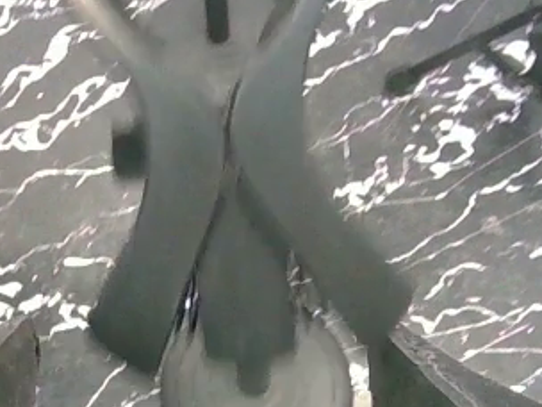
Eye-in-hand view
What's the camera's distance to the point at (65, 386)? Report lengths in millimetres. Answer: 403 millimetres
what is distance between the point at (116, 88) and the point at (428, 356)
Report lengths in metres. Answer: 0.419 metres
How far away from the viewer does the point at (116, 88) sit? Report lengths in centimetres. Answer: 50.1 centimetres
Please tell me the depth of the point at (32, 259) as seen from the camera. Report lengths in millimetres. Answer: 441 millimetres
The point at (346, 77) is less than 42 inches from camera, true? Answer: yes
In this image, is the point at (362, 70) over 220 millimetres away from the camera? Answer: yes
